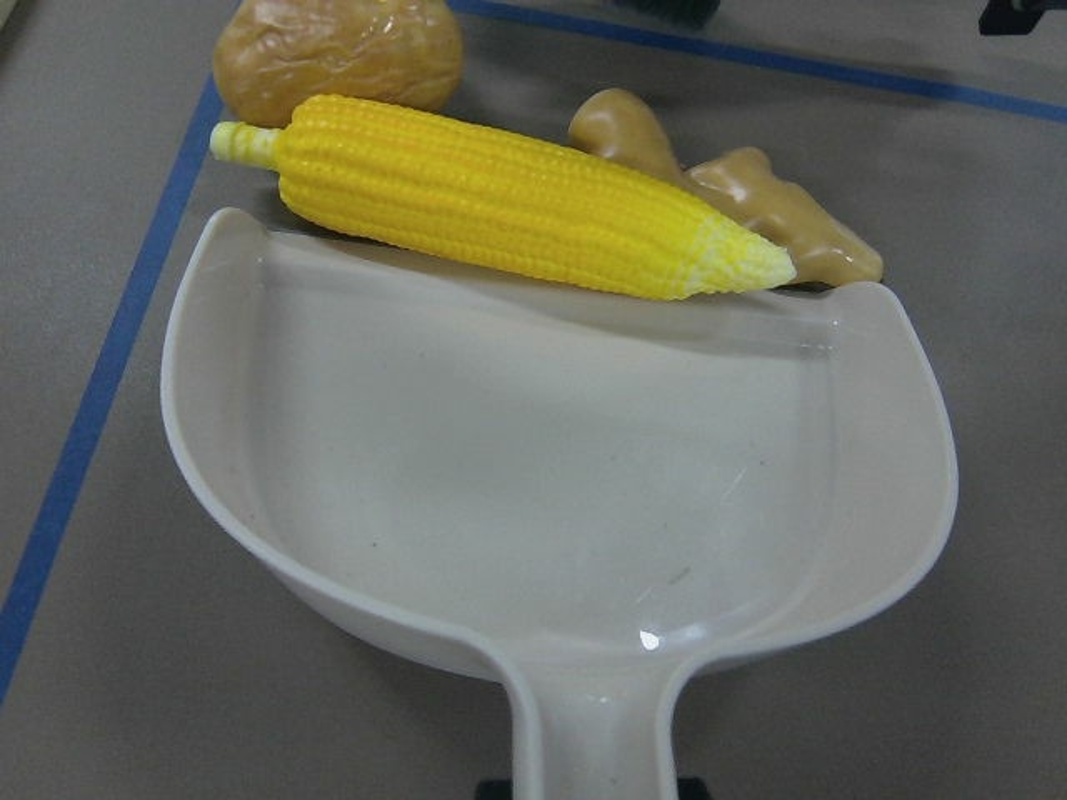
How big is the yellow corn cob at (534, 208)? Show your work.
Physical span ≈ 20.6 cm
Opposite edges: (214, 132), (793, 270)
Apparent span = √((793 - 214)² + (270 - 132)²) = 595 px
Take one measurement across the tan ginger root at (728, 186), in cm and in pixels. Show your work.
Physical span ≈ 13.0 cm
Opposite edges: (588, 100), (879, 279)
Apparent span = √((879 - 588)² + (279 - 100)²) = 342 px
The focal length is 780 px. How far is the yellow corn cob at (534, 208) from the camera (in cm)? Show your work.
Depth = focal length × physical span / apparent span = 780 × 20.6 / 595 = 27.0 cm
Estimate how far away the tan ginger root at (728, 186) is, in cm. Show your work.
Depth = focal length × physical span / apparent span = 780 × 13.0 / 342 = 29.6 cm
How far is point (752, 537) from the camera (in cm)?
25.6
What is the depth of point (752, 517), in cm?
25.9
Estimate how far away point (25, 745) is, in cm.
22.3
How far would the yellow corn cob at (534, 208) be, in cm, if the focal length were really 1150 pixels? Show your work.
Depth = focal length × physical span / apparent span = 1150 × 20.6 / 595 = 39.8 cm
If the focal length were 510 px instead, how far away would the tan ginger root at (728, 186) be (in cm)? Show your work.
Depth = focal length × physical span / apparent span = 510 × 13.0 / 342 = 19.4 cm
